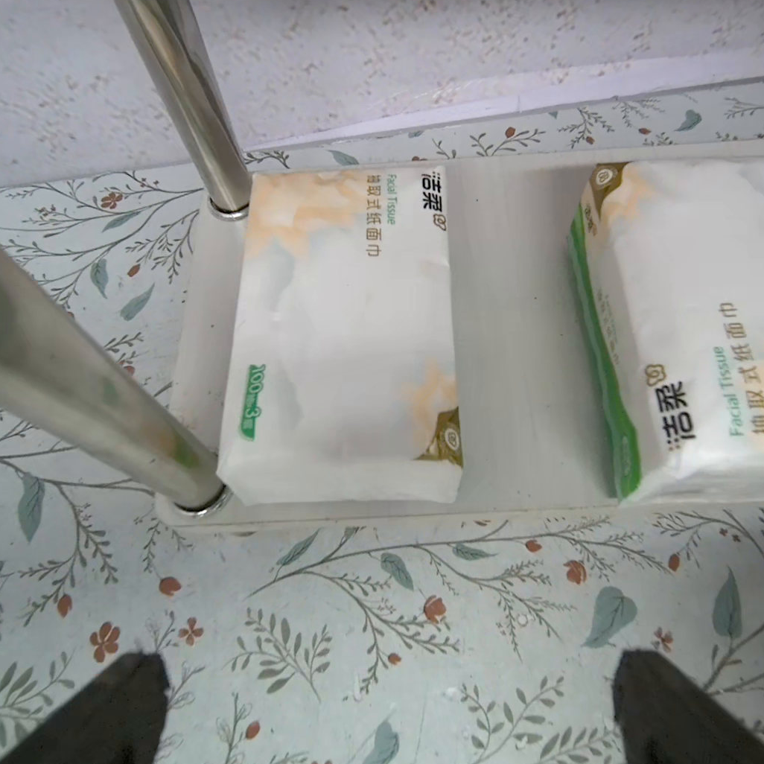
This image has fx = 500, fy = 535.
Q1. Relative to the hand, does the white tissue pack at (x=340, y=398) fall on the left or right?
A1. That's left.

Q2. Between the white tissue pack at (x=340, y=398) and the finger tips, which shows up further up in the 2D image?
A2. In the 2D image, the white tissue pack at (x=340, y=398) appears further up.

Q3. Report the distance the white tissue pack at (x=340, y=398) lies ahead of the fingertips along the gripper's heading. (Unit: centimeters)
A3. 8.8cm.

